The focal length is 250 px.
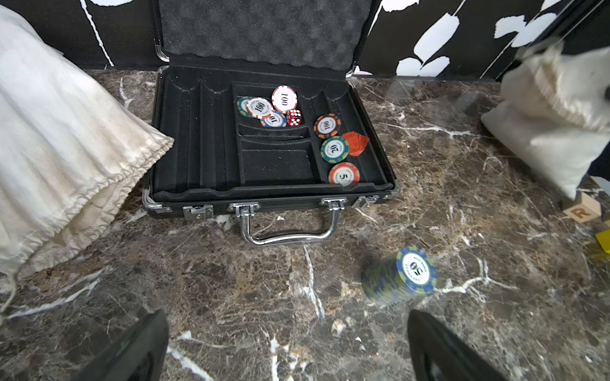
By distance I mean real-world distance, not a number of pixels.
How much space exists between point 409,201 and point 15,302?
432mm

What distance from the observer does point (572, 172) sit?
40.2 centimetres

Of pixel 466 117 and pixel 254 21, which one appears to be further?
pixel 466 117

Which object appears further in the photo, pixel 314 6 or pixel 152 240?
pixel 314 6

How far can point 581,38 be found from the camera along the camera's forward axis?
23.12 inches

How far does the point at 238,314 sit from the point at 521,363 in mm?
308

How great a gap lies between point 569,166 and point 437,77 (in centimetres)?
32.7

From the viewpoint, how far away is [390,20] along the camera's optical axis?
1.531 feet

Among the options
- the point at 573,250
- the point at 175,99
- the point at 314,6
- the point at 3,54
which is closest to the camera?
the point at 3,54

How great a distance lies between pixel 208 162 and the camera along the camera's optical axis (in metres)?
0.288

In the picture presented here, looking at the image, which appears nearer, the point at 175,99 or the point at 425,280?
the point at 425,280

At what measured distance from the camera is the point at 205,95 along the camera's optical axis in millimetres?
336

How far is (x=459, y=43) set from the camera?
1.852ft

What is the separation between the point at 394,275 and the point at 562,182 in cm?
37.1

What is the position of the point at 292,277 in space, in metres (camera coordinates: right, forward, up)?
(-0.015, 0.269, -0.086)

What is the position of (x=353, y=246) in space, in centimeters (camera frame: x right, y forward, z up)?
(5.6, 30.9, -6.3)

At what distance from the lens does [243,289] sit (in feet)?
0.816

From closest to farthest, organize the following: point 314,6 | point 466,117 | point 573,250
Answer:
point 314,6, point 573,250, point 466,117

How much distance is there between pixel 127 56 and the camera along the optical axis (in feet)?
1.158

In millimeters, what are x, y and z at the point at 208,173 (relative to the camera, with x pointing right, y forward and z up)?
(-112, 280, 19)

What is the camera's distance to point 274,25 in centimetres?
33.7

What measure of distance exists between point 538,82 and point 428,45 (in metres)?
0.236

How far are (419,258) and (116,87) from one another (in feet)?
1.393
